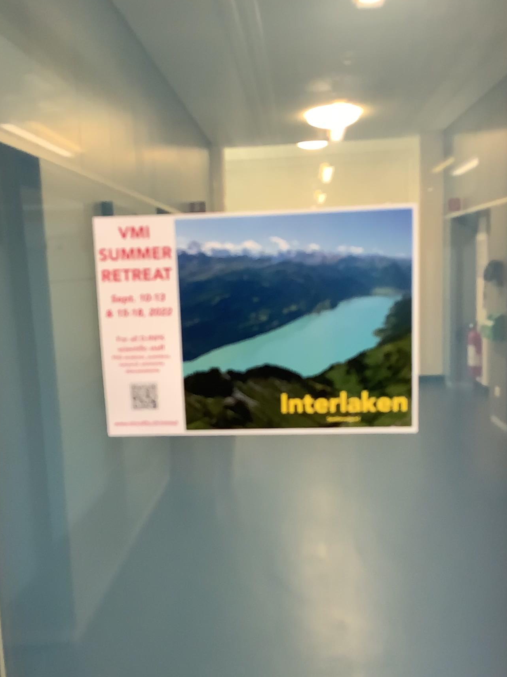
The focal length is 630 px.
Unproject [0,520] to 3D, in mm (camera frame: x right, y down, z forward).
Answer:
(-1105, 792, 2729)

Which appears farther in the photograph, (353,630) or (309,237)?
(353,630)

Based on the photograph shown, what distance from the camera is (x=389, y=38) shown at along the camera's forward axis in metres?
4.34

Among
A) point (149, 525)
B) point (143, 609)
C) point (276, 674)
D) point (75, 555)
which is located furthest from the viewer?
point (149, 525)

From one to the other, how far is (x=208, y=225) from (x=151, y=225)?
0.27 ft

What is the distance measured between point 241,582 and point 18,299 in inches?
70.4

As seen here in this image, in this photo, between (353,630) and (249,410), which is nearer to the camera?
(249,410)

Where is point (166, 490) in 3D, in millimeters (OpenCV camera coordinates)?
(-623, 1089, 4497)

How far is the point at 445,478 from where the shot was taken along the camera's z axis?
14.8 feet

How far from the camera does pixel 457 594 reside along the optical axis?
3.05 meters

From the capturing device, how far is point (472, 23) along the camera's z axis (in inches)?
160

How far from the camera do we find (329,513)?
403cm

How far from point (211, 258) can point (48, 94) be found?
2158 mm

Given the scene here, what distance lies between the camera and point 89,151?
3110mm

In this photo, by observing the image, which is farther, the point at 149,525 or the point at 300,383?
the point at 149,525

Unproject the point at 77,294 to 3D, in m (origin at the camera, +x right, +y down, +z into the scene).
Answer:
(-0.84, -0.21, 3.01)

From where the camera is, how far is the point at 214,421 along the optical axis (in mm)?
847

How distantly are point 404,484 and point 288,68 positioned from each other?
10.7ft

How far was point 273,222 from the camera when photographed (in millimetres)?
817

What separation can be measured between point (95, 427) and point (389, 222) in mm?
2488

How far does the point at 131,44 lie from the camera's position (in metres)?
4.01

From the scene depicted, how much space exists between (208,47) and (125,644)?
372cm

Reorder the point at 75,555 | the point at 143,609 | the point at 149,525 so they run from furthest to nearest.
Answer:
1. the point at 149,525
2. the point at 143,609
3. the point at 75,555
